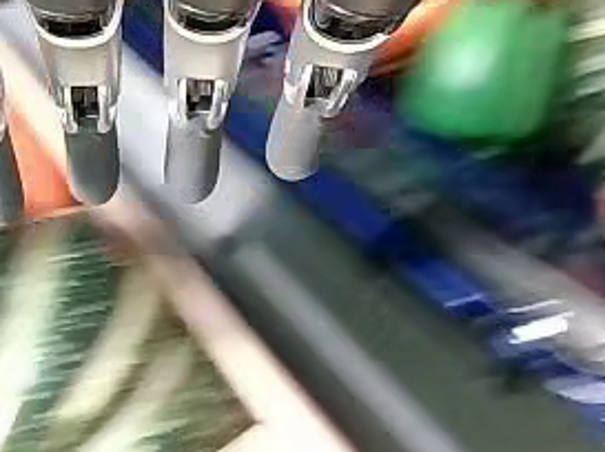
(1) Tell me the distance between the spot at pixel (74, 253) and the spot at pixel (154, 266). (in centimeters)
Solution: 3.4
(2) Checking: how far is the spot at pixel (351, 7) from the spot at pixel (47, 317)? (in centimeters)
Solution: 17.8
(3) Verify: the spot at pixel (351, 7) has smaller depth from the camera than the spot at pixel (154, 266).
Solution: yes
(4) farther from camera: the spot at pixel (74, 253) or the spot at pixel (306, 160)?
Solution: spot at pixel (74, 253)
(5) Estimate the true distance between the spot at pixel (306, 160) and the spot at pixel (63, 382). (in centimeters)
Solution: 13.6
